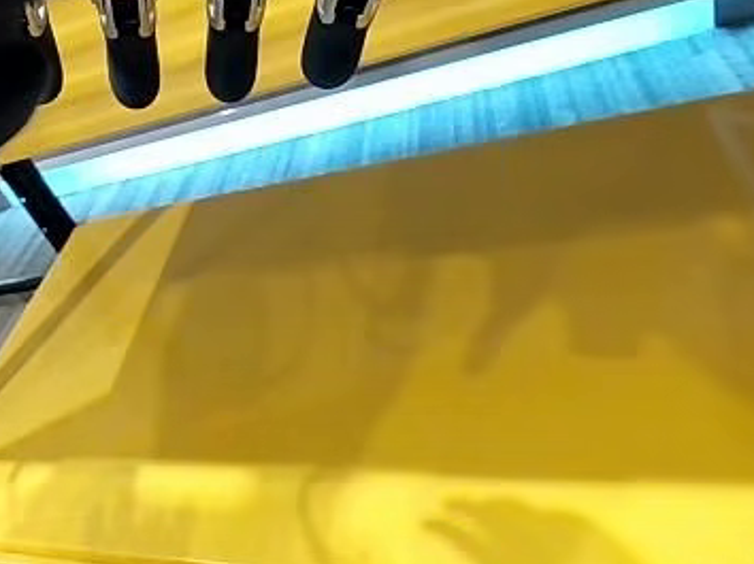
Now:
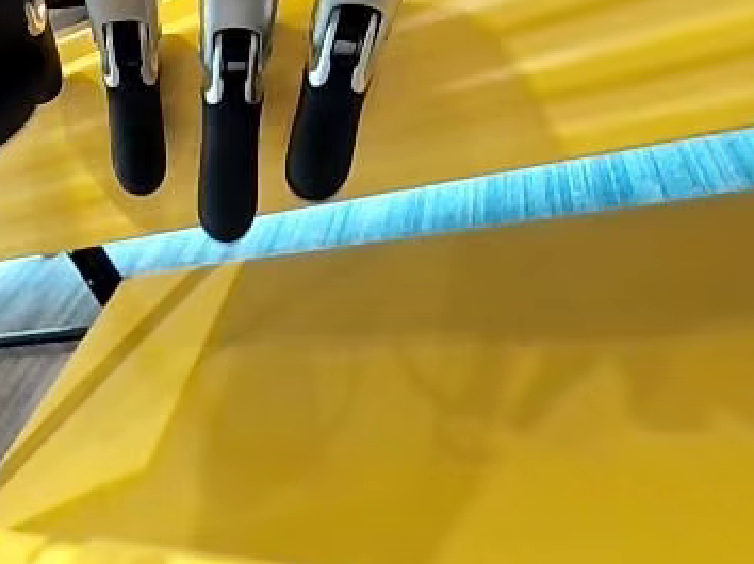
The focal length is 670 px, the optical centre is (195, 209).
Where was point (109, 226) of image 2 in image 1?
[66, 131]
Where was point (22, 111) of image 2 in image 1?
on the gripper
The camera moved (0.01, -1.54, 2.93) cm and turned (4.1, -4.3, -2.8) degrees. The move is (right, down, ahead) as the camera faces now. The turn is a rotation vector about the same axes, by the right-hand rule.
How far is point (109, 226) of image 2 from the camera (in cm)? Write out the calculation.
Match in image 1: (66, 131)
Lens distortion: small
Without the rotation = (66, 131) rotated by (-4.1, 4.3, 2.8) degrees = (121, 175)
Parallax in y = 175 - 226 = -51 px
Pixels from centre = 175 - 209 = -34 px
Depth = (focal length · move down - pixels from centre · move ahead) / parallax = (670 · (-1.54) - (-34) · 2.93) / (-51) = (-1031.8 - (-99.62)) / (-51) = -932.18 / (-51) = 18.3 cm
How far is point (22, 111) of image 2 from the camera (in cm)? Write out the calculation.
Match in image 1: it moves with the camera, so can't triangulate
Depth by eye ≈ 6.7 cm
